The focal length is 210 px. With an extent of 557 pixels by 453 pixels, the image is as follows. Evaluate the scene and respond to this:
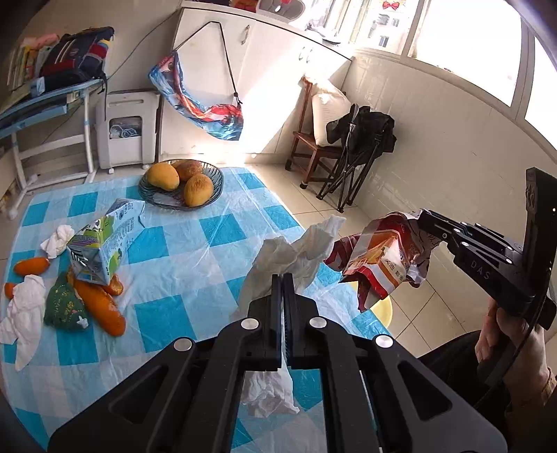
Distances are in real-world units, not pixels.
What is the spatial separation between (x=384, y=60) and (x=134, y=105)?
1.518 metres

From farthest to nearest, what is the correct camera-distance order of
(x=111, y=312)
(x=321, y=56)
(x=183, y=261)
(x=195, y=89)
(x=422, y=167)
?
(x=321, y=56) > (x=422, y=167) > (x=195, y=89) > (x=183, y=261) > (x=111, y=312)

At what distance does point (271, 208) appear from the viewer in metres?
0.363

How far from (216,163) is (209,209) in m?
1.092

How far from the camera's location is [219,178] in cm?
35.9

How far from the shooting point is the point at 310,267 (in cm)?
12.5

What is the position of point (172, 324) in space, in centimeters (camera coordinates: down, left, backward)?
(9.7, 10.4, -17.9)

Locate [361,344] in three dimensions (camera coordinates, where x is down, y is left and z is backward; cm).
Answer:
(4.5, -3.2, -6.9)

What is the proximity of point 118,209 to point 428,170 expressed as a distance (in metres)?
1.296

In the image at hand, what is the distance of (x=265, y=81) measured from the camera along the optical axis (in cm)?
105.5

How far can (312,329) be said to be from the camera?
0.073m

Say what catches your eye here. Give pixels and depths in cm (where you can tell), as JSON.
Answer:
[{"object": "green plush", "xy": [64, 308]}, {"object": "milk carton", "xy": [101, 244], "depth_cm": 14.5}, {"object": "folded black chair", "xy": [355, 157], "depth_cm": 106.3}, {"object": "bag", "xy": [379, 258]}, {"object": "checked table", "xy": [181, 265], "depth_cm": 23.5}, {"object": "crumpled white tissue", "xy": [294, 247]}]

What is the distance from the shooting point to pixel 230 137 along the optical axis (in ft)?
3.795

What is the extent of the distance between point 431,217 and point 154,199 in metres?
0.372

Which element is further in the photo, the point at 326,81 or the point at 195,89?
the point at 326,81

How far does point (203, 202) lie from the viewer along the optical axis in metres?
0.314

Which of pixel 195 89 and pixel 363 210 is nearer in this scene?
pixel 195 89

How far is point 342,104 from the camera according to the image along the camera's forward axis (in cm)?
114.9
